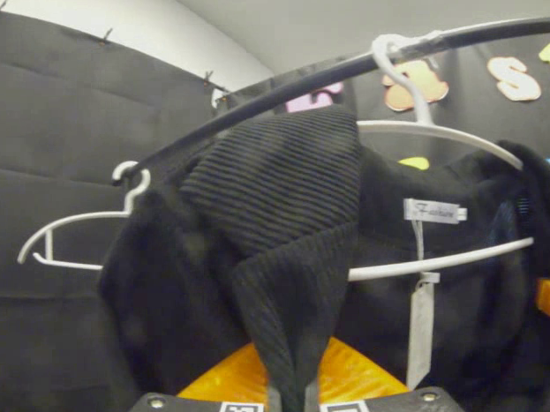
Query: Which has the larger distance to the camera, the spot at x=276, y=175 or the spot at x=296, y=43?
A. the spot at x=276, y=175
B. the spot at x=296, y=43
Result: B
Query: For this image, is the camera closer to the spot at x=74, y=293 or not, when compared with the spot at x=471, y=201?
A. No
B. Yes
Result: A
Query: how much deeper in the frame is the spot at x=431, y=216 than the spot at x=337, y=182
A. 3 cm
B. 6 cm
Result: B
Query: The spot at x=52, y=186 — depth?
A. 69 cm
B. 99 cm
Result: A
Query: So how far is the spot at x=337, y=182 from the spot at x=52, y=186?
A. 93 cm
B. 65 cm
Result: A
